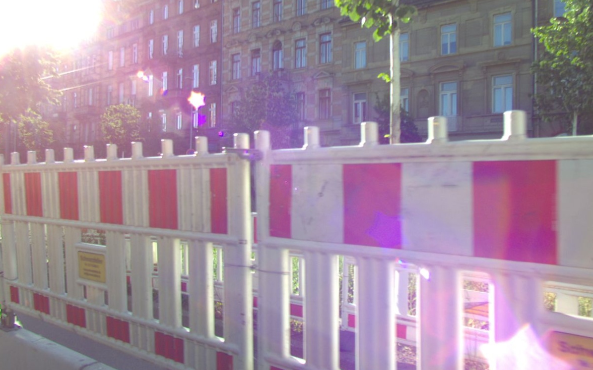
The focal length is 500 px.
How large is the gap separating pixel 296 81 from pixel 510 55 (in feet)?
48.1

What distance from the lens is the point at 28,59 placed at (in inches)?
425

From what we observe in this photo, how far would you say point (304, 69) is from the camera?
3587 centimetres

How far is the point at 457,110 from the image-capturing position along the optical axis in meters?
29.1

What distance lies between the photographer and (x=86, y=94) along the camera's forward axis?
180ft

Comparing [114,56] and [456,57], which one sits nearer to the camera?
[114,56]

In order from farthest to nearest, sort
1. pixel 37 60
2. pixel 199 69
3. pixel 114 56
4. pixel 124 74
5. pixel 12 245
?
pixel 124 74 → pixel 199 69 → pixel 37 60 → pixel 12 245 → pixel 114 56

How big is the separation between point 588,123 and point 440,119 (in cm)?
947

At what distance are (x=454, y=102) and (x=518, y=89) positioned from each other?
366 cm

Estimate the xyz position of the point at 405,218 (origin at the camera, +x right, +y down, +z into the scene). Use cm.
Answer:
(311, 93, 1452)

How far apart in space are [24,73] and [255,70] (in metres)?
29.6

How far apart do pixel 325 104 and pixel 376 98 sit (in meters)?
4.26

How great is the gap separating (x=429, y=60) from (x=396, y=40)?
88.9ft

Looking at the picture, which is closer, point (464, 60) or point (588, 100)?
point (588, 100)

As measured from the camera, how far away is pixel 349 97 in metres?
33.7

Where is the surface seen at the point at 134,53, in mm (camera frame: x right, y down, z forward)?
(-761, -600, 2260)

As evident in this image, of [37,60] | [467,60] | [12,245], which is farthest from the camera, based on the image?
[467,60]

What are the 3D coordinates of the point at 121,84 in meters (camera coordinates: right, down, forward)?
(-18.47, -10.37, 51.06)

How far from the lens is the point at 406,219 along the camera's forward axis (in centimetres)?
1423

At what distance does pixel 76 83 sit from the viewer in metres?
56.5

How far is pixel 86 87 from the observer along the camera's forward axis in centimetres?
5492

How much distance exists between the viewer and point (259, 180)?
38375 mm

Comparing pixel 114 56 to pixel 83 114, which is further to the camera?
pixel 83 114
